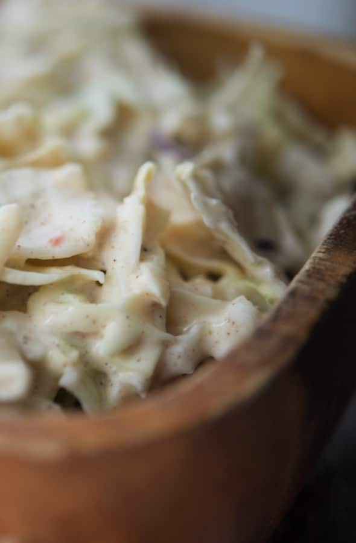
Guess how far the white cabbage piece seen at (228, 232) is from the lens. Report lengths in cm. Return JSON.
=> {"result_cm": 20.1}
